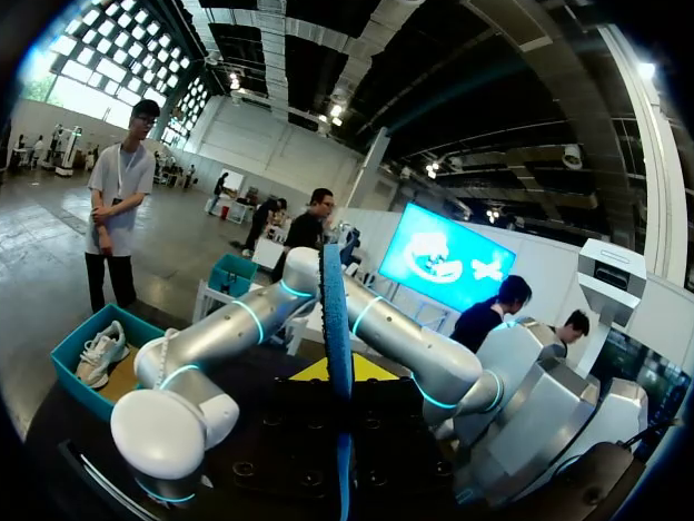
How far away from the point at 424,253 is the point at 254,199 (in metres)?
6.86

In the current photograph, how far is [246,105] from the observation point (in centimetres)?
665.0

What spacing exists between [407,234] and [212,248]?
161.78 inches

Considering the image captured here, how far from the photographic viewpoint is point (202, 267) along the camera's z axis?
338.3cm

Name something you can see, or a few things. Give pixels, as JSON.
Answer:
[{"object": "insole", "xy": [335, 361]}]

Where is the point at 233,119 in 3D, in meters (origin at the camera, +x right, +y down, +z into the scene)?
(-4.123, -5.133, 6.702)

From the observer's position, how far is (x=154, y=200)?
197.27 inches

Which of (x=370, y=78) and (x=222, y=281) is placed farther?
(x=370, y=78)

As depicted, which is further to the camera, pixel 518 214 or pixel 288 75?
pixel 518 214

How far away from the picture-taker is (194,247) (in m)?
3.92

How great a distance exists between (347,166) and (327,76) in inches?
132.62

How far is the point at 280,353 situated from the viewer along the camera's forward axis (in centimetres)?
105.6

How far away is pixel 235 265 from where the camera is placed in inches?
66.77

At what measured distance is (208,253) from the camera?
158.92 inches

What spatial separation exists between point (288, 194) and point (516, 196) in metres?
7.12

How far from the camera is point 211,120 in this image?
6.53 metres

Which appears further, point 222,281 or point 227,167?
point 227,167

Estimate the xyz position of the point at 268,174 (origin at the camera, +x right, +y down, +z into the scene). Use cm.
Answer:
(-266.2, -294.3, 733.2)
